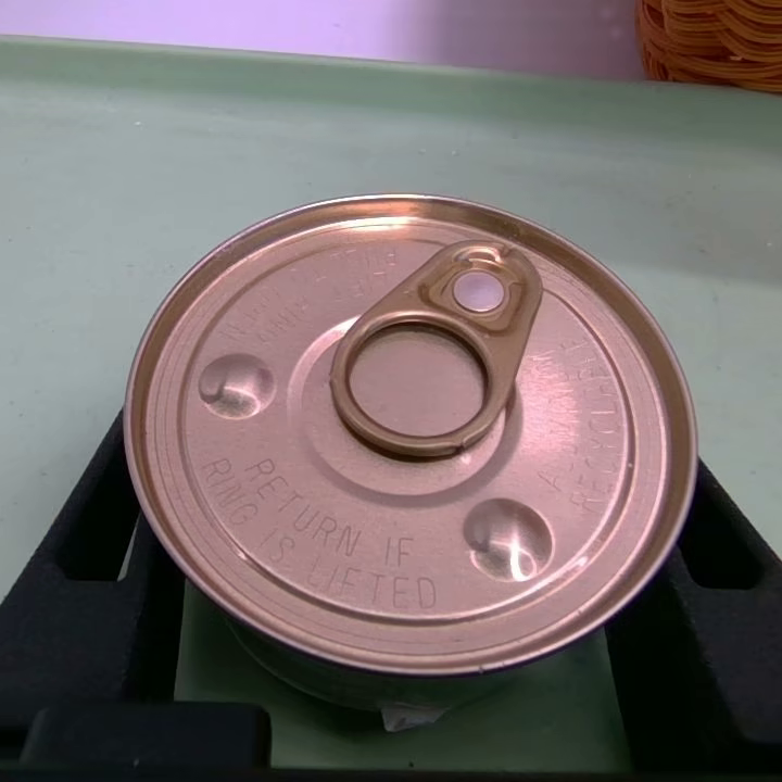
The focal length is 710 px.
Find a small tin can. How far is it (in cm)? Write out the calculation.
Pixel: (412, 414)
Edge pixels: (181, 567), (640, 303)
Apparent size = sqrt((640 - 181)^2 + (567 - 303)^2) = 530 px
Real size ≈ 6.8 cm
Distance from the camera = focal length * real size / apparent size = 710 * 6.8 / 530 = 9.1 cm
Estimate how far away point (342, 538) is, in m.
0.079
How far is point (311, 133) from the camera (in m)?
0.176
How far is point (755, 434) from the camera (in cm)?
13.4
